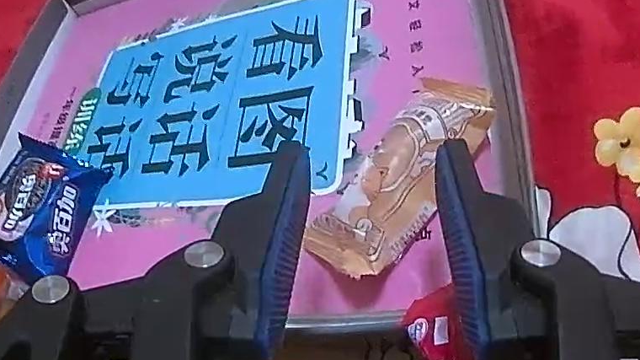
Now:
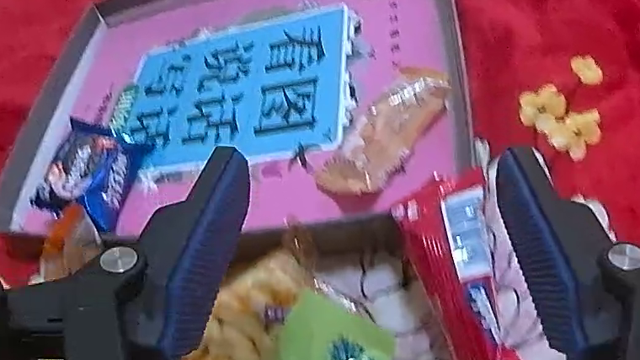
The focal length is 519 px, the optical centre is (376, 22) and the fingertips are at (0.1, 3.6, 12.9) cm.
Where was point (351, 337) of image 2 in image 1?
out of view
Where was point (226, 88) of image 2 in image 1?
[198, 98]
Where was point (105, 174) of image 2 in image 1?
[50, 211]
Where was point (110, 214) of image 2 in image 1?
[58, 261]
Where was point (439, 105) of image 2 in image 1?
[477, 137]
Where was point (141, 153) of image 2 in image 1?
[95, 182]
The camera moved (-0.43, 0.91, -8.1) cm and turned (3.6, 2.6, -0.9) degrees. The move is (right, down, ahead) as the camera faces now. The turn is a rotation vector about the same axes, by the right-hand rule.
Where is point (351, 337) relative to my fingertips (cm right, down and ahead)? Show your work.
Same point in image 1: out of view, so can't triangulate
Depth by eye ≈ 16.2 cm
Right of the camera ≈ -0.9 cm
Down from the camera ≈ 11.3 cm
From the fingertips = (right, down, depth) - fingertips = (-0.9, 11.3, 16.2) - (0.1, 3.6, 12.9) = (-1.0, 7.7, 3.3) cm
If I closed now, would that point be between the fingertips? no
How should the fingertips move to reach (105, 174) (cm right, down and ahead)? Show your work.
Same point in image 1: (50, 211)
Lens distortion: too large to triangulate
Depth by eye ≈ 26.1 cm
Right of the camera ≈ -15.6 cm
Down from the camera ≈ 8.7 cm
From the fingertips = (right, down, depth) - fingertips = (-15.6, 8.7, 26.1) - (0.1, 3.6, 12.9) = (-15.7, 5.1, 13.2) cm
If I closed now, would that point be between the fingertips? no
